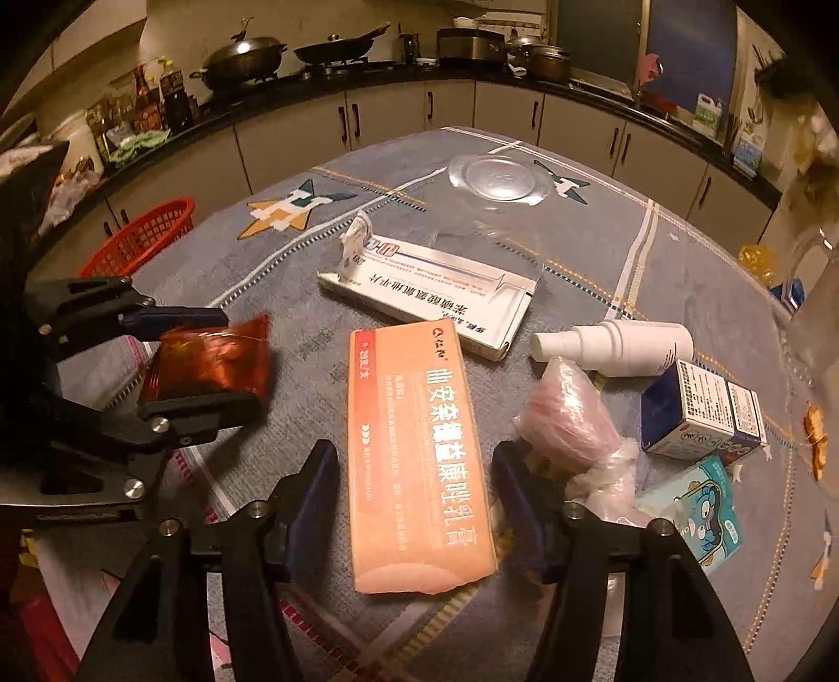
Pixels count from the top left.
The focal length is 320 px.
The estimated width of the orange box near (420, 531) is 4.6 cm.
